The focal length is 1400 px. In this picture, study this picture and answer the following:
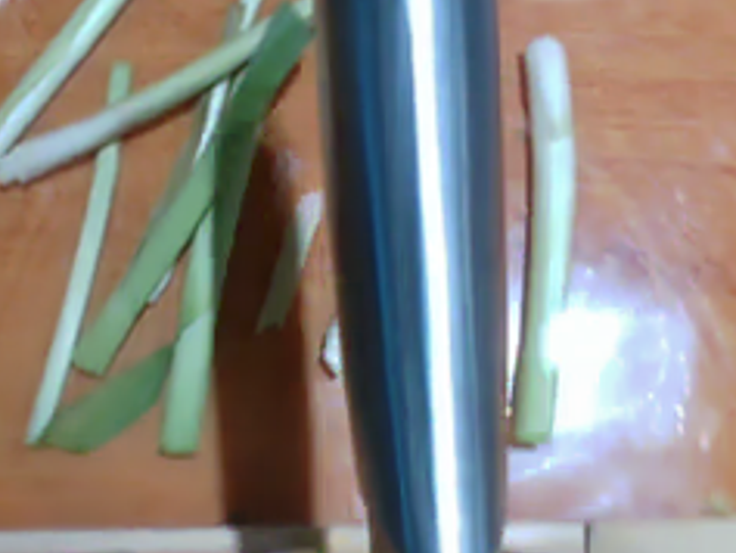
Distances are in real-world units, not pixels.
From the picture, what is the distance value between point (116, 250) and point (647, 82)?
13.9 centimetres

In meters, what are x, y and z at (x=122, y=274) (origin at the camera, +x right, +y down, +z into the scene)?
(-0.062, -0.001, 0.350)

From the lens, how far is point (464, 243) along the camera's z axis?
0.155m

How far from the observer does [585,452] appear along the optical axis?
34.9 centimetres

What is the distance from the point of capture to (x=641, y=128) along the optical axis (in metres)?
0.365

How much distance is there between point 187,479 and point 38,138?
94mm

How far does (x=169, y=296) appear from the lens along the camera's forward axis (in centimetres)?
35.2

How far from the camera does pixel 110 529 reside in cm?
34.1

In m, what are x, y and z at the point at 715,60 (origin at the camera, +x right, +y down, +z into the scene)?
(0.085, -0.053, 0.369)

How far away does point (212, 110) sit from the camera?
357 mm

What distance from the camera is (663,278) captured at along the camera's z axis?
0.358m

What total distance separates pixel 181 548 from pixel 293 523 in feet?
0.097

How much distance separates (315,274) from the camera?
35.5 centimetres

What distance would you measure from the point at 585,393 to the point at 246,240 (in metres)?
0.091

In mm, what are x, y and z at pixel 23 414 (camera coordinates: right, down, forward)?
(-87, 35, 347)

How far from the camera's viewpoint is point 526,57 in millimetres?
363

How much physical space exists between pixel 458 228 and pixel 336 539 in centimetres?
19.0

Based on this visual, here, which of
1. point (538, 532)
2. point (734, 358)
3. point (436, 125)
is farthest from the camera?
point (734, 358)

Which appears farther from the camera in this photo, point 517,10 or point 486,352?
point 517,10

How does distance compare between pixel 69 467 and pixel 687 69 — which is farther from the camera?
pixel 687 69

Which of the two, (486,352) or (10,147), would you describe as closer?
(486,352)

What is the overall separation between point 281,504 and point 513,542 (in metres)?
0.057

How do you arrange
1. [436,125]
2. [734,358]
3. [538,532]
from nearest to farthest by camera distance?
[436,125], [538,532], [734,358]
